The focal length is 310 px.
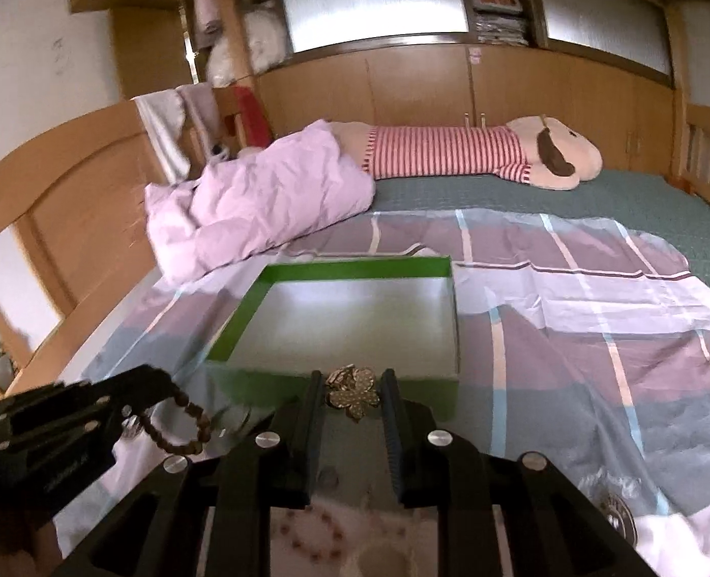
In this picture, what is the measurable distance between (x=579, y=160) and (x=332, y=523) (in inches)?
42.11

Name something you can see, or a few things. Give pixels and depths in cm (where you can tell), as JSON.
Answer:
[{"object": "red bead bracelet", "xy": [317, 534]}, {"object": "flower-shaped brooch", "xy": [352, 394], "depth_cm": 12.8}, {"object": "open green box", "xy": [238, 325], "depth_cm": 39.2}]

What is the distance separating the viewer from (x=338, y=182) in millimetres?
695

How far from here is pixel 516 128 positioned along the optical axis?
0.84m

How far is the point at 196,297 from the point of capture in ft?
1.86

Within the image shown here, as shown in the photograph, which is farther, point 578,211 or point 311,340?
point 578,211

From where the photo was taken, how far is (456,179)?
35.09 inches

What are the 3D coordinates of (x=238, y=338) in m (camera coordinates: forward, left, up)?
(0.390, 0.153, -0.064)

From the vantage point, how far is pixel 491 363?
13.44 inches

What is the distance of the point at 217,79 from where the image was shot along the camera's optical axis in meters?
1.01

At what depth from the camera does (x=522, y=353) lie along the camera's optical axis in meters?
0.34

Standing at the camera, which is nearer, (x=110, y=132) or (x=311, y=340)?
(x=311, y=340)

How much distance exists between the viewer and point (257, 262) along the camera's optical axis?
63.2 cm

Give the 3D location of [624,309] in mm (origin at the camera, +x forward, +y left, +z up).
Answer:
(349, -415, -27)

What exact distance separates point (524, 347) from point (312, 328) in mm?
288

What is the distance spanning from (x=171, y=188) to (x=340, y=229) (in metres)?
0.45

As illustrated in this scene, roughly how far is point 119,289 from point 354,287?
0.55m
